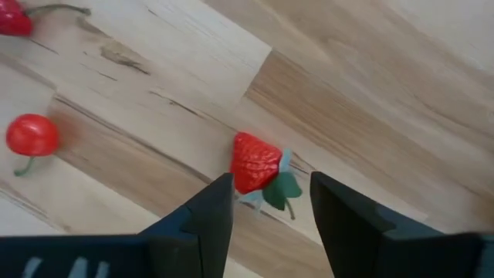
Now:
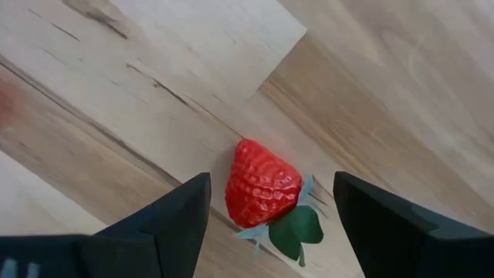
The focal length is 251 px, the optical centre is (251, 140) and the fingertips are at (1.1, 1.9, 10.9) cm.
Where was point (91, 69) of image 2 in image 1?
[126, 98]
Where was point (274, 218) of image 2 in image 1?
[264, 182]
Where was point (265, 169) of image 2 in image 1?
[254, 150]
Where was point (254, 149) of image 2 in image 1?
[246, 138]
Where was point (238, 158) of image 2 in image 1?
[235, 146]
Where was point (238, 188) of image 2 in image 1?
[236, 165]
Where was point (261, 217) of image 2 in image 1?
[254, 182]
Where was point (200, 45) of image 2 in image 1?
[198, 71]
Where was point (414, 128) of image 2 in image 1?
[366, 106]
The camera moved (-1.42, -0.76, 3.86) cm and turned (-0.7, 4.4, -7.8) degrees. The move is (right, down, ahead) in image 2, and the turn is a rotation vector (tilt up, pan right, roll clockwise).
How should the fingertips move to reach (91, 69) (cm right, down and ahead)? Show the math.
Match in image 1: (126, 98)
Lens distortion: small
Without the rotation = (126, 98) rotated by (0.7, -4.4, 7.8) degrees = (108, 74)
Shift in x = 108 - 91 = 17 px
Pixels from centre = 108 - 251 = -143 px
Depth = (focal length * move right - pixels from centre * move ahead) / shift = (251 * (-1.42) - (-143) * 3.86) / 17 = (-356.42 - (-551.98)) / 17 = 195.56 / 17 = 11.5 cm
Right of the camera = (x - centre x) * depth / focal length = (91 - 251) * 11.5 / 251 = -7.3 cm
Down from the camera = (y - centre y) * depth / focal length = (69 - 140) * 11.5 / 251 = -3.3 cm
Offset = (right, down, depth) - fingertips = (-7.3, -3.3, 11.5) - (1.1, 1.9, 10.9) = (-8.4, -5.2, 0.6) cm
If I closed now, would that point be between the fingertips? no
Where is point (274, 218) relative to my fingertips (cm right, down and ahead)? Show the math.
Match in image 1: (264, 182)
Lens distortion: small
Without the rotation = (264, 182) rotated by (0.7, -4.4, 7.8) degrees = (239, 179)
Shift in y = 179 - 218 = -39 px
Pixels from centre = 179 - 140 = 39 px
Depth = (focal length * move down - pixels from centre * move ahead) / shift = (251 * (-0.76) - 39 * 3.86) / (-39) = (-190.76 - 150.54) / (-39) = -341.3 / (-39) = 8.8 cm
Right of the camera = (x - centre x) * depth / focal length = (274 - 251) * 8.8 / 251 = 0.8 cm
Down from the camera = (y - centre y) * depth / focal length = (218 - 140) * 8.8 / 251 = 2.7 cm
Offset = (right, down, depth) - fingertips = (0.8, 2.7, 8.8) - (1.1, 1.9, 10.9) = (-0.3, 0.8, -2.1) cm
If I closed now, would that point be between the fingertips? yes
